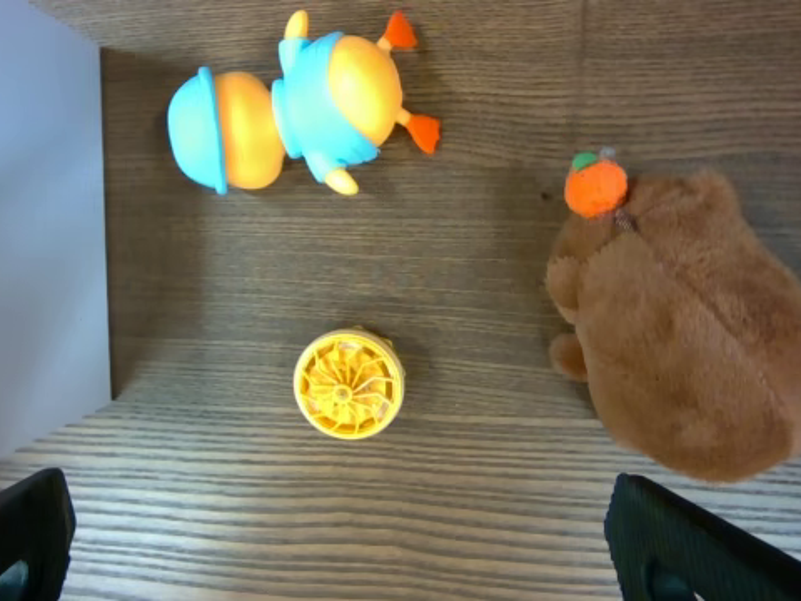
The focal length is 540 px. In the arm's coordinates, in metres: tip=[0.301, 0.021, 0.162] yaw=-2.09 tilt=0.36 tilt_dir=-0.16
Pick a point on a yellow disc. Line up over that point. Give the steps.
Yellow disc: pixel (351, 373)
Spot straight below the gripper: (391, 344)
Offset right in the image ≈ -0.018 m
Offset up in the image ≈ -0.014 m
Image right, in the arm's axes = (cos(yaw), sin(yaw)) = (cos(-2.09), sin(-2.09)) = (-0.496, -0.868)
Image up, in the arm's axes = (-sin(yaw), cos(yaw)) = (0.868, -0.496)
Move = offset right × image right + offset up × image up = -0.018 × (-0.496, -0.868) + (-0.014) × (0.868, -0.496) = (-0.003, 0.023) m
Goal = tip + move = (0.301, 0.021) + (-0.003, 0.023) = (0.298, 0.044) m
Distance to move = √((-0.003)² + 0.023²) = 0.023 m
Lined up to begin with (within 0.02 m)? 0.023 ≥ 0.02, so no
